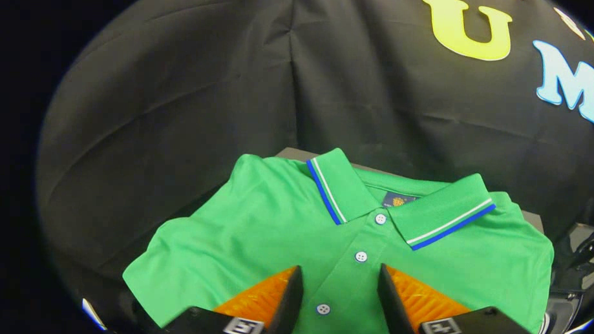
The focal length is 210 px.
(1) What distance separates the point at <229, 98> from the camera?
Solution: approx. 0.593 m
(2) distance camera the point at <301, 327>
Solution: approx. 0.096 m
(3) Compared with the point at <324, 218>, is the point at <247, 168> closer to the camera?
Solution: no
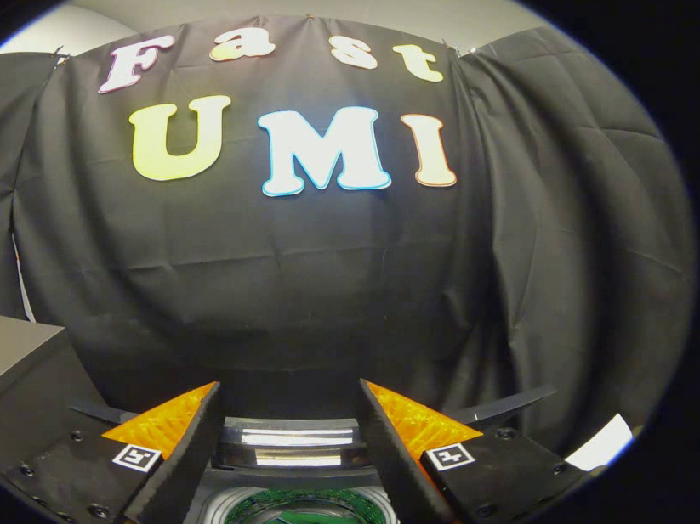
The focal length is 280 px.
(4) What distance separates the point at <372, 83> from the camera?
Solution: approx. 0.759 m
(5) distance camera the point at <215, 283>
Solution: approx. 0.722 m
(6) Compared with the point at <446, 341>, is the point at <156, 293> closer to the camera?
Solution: yes
